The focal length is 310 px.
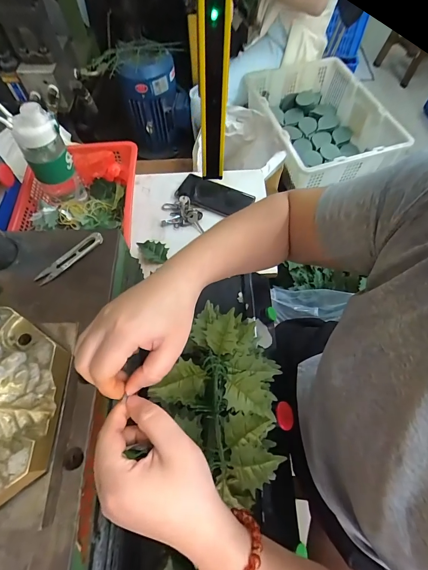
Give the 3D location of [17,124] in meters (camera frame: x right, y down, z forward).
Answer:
(-0.333, -0.273, 0.533)

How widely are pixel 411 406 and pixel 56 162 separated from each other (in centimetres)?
65.0

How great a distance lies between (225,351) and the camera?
45.0cm

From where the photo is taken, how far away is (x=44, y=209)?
62.7 centimetres

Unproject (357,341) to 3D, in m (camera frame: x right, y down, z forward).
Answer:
(0.128, 0.051, 0.280)

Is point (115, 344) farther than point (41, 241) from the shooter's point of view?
No

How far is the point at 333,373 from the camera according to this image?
30.5cm

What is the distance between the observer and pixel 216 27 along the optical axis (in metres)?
0.30

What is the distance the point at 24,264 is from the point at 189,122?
2.954 feet

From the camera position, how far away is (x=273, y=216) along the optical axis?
35.9cm

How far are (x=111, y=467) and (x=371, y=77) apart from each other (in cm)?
262.6

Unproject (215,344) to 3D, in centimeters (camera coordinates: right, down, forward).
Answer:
(0.3, 8.4, 44.5)

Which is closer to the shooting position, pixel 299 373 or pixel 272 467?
pixel 272 467

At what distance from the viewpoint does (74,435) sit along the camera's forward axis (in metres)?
0.34

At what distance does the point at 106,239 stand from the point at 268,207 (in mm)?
239

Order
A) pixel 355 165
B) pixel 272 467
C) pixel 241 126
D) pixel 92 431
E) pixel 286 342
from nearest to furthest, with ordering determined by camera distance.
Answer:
1. pixel 92 431
2. pixel 272 467
3. pixel 286 342
4. pixel 355 165
5. pixel 241 126

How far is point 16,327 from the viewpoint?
1.065ft

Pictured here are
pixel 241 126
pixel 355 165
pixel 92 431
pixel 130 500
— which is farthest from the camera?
pixel 241 126

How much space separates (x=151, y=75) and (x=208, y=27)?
860 millimetres

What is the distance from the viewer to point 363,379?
272 millimetres

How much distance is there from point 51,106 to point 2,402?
96.6 centimetres

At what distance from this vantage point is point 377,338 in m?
0.26

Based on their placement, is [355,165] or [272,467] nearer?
[272,467]
